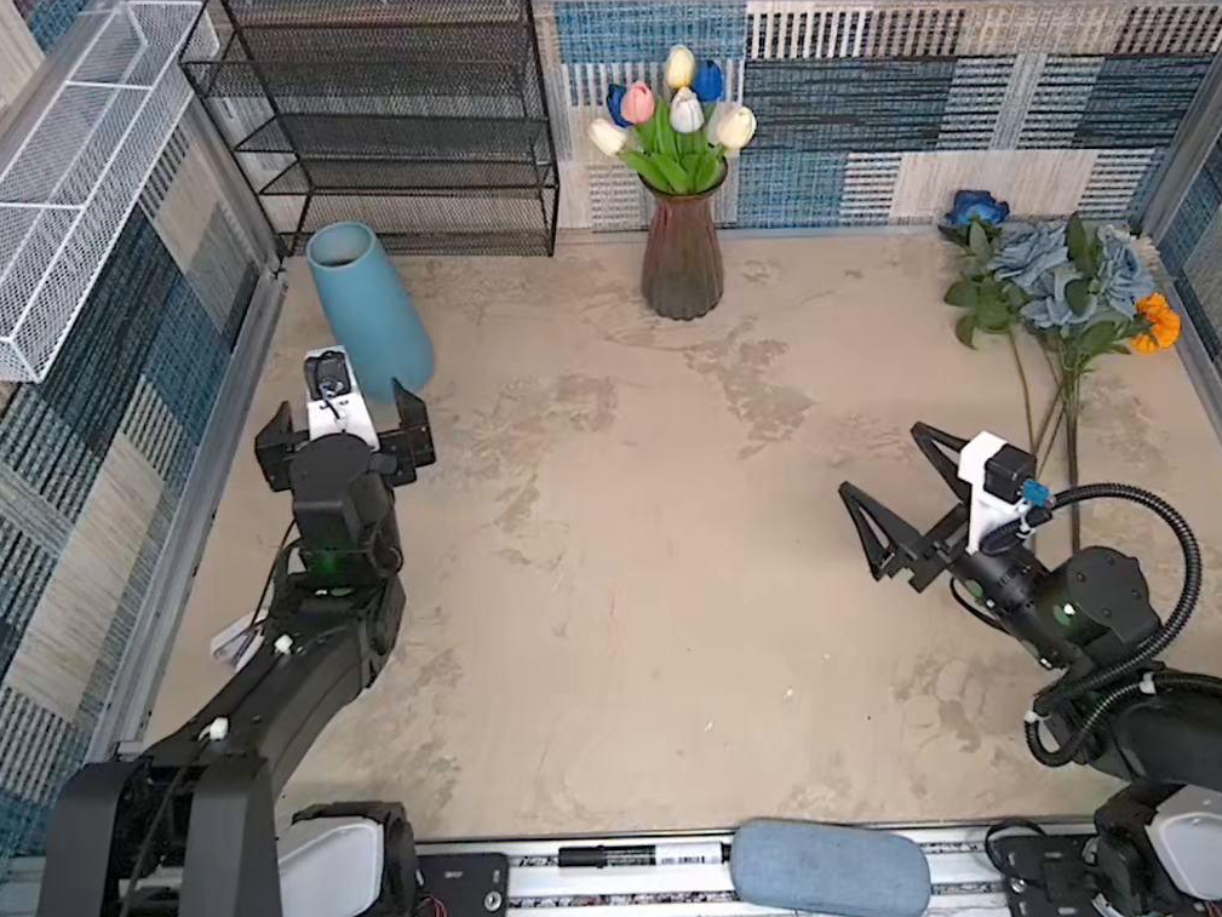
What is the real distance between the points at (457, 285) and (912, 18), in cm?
64.5
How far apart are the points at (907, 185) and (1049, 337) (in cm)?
27.9
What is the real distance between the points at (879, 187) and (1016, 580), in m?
0.666
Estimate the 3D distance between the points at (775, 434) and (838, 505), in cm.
10.7
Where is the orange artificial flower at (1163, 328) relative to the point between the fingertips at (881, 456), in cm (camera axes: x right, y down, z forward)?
40.7, -10.7, 31.5
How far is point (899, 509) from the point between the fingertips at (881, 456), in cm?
7.1
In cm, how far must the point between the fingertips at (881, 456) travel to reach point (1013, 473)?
14.4
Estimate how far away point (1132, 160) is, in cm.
121.5
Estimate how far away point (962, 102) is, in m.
1.147
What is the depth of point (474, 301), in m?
1.169
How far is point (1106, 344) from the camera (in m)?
1.085
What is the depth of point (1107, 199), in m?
1.265
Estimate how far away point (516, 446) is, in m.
1.031
